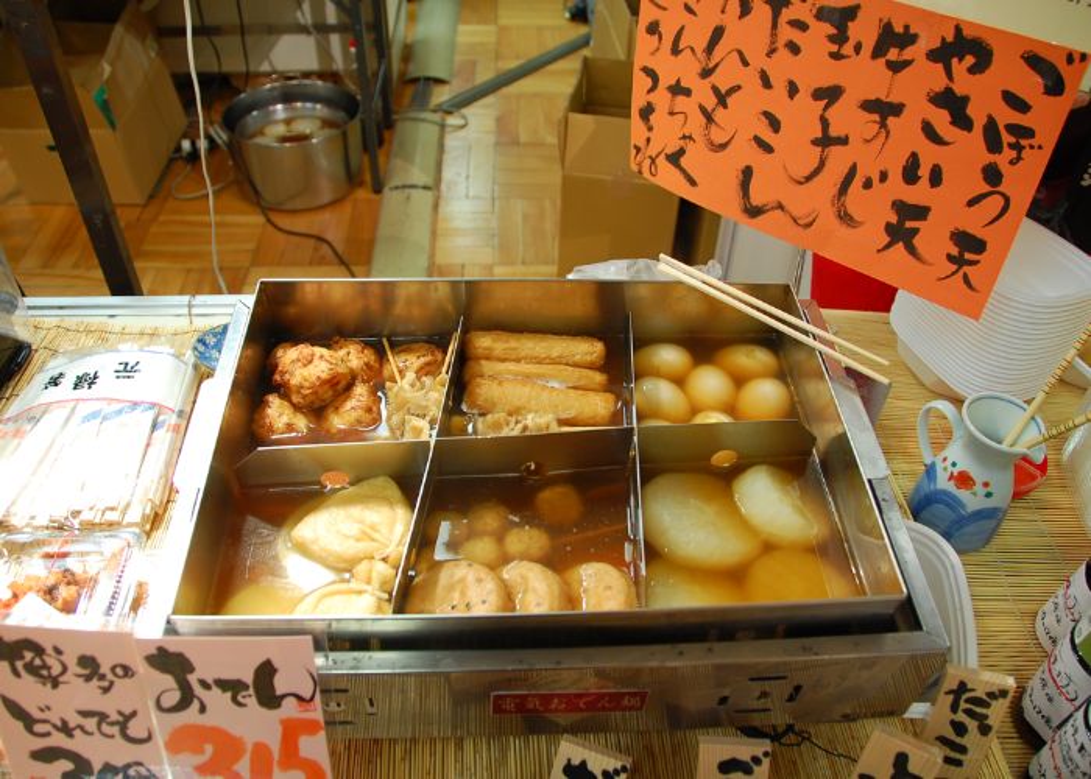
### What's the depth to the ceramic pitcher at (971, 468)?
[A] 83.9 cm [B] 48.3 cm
[A]

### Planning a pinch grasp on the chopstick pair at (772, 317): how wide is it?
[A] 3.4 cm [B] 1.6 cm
[B]

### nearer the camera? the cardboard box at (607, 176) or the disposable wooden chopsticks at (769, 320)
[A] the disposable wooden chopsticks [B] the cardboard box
[A]

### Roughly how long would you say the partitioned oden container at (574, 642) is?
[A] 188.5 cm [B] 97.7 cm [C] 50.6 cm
[C]

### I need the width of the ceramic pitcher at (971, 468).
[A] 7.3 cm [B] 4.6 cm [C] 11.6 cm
[A]

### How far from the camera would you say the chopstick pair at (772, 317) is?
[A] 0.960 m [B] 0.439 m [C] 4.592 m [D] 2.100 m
[A]

